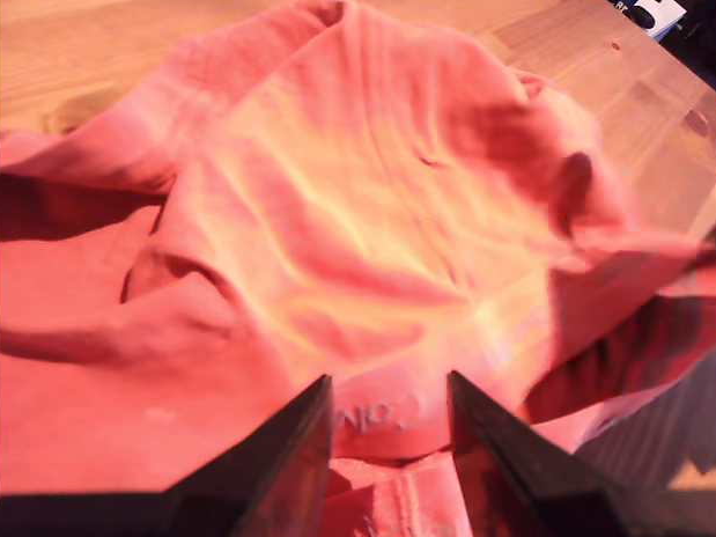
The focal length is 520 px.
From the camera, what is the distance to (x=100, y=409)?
0.16 metres

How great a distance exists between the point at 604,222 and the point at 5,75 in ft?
0.93

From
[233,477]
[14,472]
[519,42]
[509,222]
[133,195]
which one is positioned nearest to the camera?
[233,477]

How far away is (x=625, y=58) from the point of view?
43.8 cm

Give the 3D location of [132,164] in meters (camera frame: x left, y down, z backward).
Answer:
(0.074, -0.034, -0.177)

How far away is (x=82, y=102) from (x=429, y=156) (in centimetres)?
15.3

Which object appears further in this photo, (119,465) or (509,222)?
(509,222)

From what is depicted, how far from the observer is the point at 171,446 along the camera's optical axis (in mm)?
161

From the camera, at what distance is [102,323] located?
6.41 inches

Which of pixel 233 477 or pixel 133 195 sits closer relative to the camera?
pixel 233 477

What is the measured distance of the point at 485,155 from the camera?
27.2cm

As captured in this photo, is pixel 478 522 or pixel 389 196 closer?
pixel 478 522

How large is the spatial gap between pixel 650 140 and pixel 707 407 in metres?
0.21

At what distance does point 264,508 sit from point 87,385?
10.5cm

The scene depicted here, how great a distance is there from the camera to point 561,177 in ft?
0.90

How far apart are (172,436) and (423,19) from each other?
0.31m

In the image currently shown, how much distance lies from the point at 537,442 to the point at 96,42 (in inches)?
9.74

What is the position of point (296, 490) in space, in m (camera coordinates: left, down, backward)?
(0.011, 0.041, -0.097)

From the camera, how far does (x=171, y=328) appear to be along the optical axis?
16.6cm

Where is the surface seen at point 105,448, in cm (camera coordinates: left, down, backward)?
(7.3, 5.3, -15.5)

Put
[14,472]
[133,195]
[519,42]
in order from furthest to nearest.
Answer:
[519,42]
[133,195]
[14,472]

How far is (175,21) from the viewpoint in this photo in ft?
0.87

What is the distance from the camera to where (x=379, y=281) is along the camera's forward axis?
0.21 meters
